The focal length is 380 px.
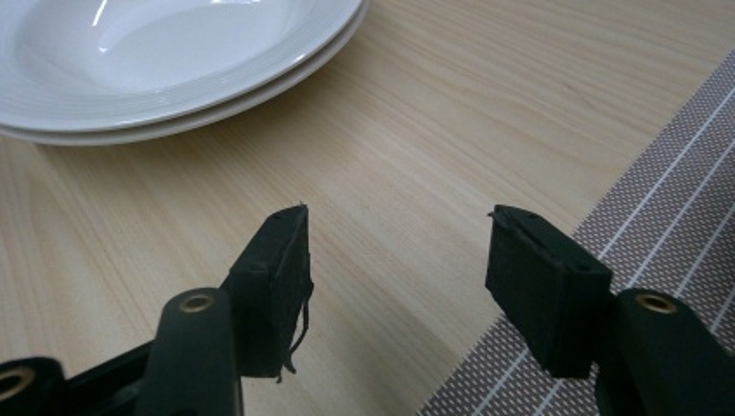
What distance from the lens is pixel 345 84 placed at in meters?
0.207

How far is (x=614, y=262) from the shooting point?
5.52 inches

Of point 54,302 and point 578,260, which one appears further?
point 54,302

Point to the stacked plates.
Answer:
(174, 78)

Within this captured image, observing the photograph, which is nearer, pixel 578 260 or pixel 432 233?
pixel 578 260

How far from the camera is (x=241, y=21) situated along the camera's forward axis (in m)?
0.223

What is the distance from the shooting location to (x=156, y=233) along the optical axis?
15.8 cm

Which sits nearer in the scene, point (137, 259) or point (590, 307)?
point (590, 307)

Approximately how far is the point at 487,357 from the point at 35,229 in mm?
191

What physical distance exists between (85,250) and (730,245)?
0.835 feet

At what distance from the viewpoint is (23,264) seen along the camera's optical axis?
152 mm

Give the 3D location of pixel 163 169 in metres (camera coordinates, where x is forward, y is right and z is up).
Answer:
(0.178, -0.096, 0.018)

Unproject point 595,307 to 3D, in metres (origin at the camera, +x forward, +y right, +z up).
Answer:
(0.069, 0.042, -0.019)

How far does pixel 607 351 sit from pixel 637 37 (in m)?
0.229

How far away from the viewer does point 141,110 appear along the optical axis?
14.2 centimetres

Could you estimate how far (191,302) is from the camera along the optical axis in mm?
66

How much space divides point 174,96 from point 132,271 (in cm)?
7.1

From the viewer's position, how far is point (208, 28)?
221mm
